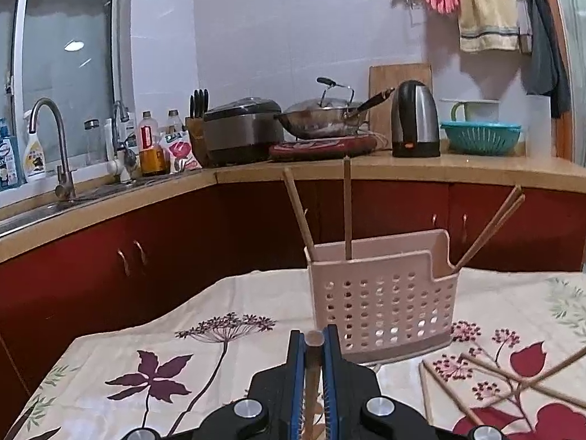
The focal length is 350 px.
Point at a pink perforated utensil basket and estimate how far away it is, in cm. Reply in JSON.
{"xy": [389, 300], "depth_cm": 38.7}
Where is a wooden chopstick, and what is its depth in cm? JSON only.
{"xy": [498, 372], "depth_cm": 36.3}
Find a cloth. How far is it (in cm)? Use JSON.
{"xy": [489, 18], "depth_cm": 88.5}
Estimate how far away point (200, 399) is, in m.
0.373
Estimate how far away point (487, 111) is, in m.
0.964
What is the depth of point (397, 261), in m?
0.370
